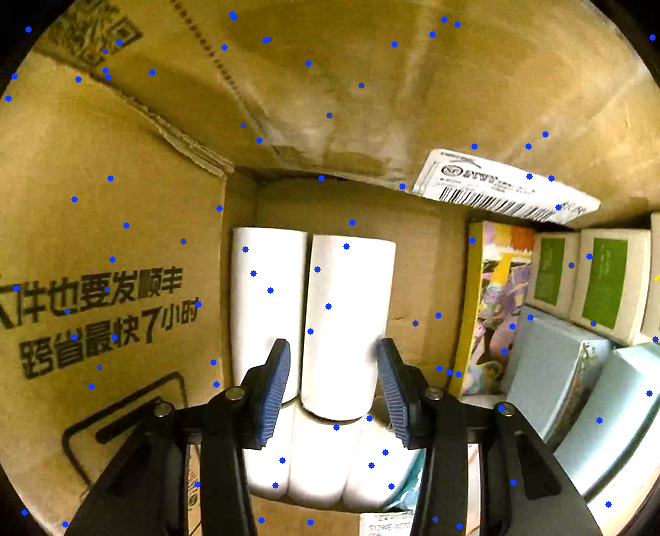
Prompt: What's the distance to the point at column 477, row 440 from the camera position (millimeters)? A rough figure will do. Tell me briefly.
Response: Around 61 millimetres.

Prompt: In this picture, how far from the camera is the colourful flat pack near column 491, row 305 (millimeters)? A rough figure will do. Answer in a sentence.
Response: The camera is 139 millimetres from the colourful flat pack near column 491, row 305.

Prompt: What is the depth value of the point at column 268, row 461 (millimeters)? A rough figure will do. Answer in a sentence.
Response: The camera is 137 millimetres from the point at column 268, row 461.

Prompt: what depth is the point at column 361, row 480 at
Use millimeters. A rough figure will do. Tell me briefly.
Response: Maybe 131 millimetres.

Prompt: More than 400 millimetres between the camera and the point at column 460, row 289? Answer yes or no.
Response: no

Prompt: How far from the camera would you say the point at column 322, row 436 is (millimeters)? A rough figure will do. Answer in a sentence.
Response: It's about 131 millimetres away.

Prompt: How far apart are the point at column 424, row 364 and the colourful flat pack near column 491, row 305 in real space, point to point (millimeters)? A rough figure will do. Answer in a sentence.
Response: I get 60 millimetres.

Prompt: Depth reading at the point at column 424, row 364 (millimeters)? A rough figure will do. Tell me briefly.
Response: Around 160 millimetres.

